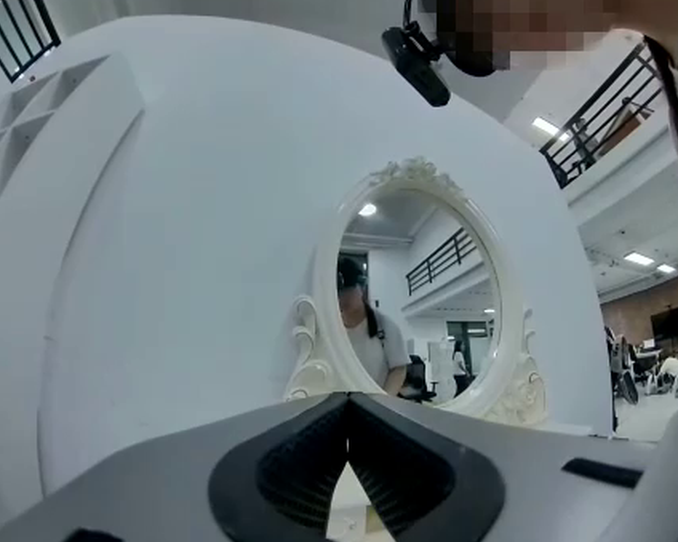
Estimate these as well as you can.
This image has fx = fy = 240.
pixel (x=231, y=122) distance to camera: 701 millimetres
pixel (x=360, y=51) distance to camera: 1054 millimetres
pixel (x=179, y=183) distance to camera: 595 millimetres
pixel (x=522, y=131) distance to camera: 3725 millimetres
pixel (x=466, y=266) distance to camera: 652 millimetres
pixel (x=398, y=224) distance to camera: 660 millimetres
